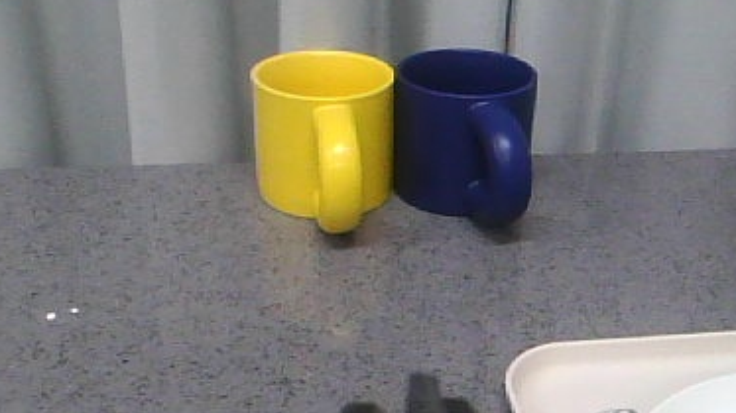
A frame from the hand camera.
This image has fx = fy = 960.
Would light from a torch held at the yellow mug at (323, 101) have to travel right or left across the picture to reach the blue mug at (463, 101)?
right
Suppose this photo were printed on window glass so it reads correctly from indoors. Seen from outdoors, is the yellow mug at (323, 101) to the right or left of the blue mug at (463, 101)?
right
